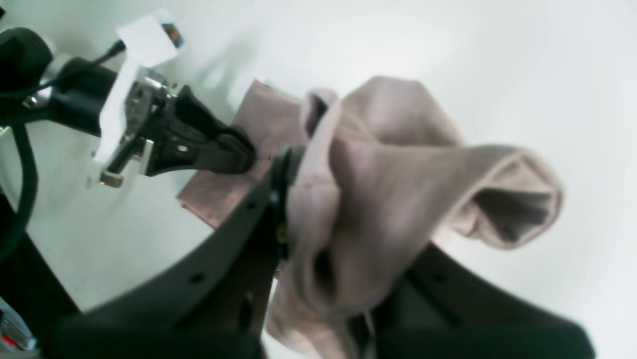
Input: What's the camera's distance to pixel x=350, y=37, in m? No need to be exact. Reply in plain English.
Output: From the lens, pixel x=350, y=37 is about 0.32 m away.
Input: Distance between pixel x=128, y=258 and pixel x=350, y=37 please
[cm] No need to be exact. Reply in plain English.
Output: As the crow flies, pixel x=128, y=258 to pixel x=350, y=37 is 36 cm.
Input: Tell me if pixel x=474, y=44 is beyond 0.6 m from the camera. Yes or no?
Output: No
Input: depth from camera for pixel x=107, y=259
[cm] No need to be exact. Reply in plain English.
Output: The z-distance from the camera to pixel x=107, y=259 is 31 cm.
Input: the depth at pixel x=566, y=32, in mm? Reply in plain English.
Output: The distance from the camera to pixel x=566, y=32 is 295 mm.
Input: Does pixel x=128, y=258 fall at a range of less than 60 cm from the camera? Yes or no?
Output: Yes
